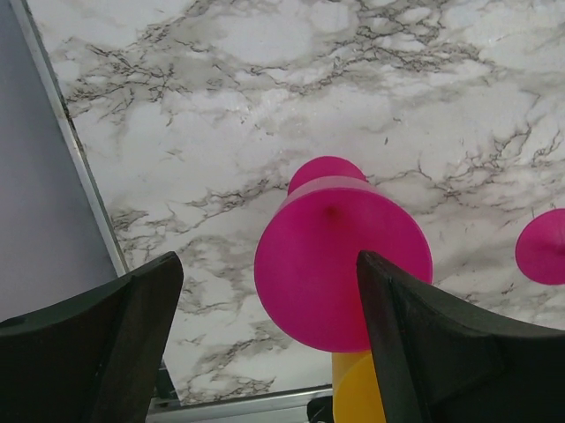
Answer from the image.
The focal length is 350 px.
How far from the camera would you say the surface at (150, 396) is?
113 mm
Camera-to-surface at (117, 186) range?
331 mm
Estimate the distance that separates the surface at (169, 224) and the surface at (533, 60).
346 mm
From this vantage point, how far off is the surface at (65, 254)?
324 mm
